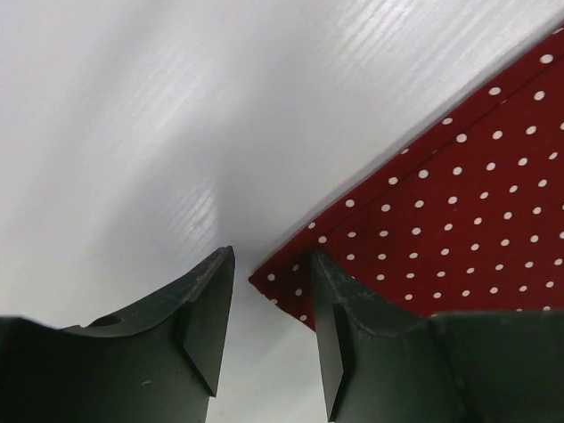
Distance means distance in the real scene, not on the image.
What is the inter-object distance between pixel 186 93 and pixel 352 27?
6.7 centimetres

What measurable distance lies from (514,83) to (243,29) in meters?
0.103

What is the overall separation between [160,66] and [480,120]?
0.124 m

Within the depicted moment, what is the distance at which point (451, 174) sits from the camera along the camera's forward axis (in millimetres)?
140

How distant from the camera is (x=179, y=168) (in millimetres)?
144

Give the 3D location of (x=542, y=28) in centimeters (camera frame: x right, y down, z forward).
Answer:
(9.5, -6.6, 12.6)

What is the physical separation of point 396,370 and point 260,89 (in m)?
0.115

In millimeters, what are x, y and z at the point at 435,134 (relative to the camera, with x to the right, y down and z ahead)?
(60, -30, 136)

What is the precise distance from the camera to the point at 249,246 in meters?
0.153

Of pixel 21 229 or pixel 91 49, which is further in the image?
pixel 21 229

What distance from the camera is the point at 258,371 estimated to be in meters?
0.173

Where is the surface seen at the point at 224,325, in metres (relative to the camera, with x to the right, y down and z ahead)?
(-0.021, 0.041, 0.126)

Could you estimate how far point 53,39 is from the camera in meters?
0.131

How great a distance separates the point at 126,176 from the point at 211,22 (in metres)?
0.069

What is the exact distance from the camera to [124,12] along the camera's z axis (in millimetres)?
128

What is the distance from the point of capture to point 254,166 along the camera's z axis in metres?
0.143

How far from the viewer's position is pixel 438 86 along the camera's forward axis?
0.132 metres

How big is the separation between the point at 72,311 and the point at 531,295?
0.214 meters

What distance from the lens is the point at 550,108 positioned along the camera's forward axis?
0.131 m

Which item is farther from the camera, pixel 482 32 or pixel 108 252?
pixel 108 252
